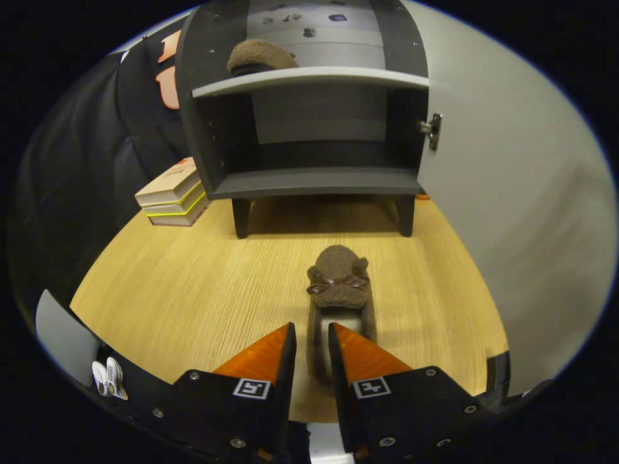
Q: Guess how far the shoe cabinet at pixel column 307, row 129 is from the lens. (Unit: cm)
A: 46.7 centimetres
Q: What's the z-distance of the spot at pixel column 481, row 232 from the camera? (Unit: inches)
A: 5.8 inches
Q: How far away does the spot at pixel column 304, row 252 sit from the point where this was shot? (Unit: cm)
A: 34.3 centimetres
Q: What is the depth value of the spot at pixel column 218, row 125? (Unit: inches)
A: 11.4 inches
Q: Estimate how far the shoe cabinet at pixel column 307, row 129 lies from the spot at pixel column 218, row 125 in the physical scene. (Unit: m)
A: 0.246 metres
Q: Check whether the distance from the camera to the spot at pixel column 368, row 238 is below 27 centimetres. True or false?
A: false
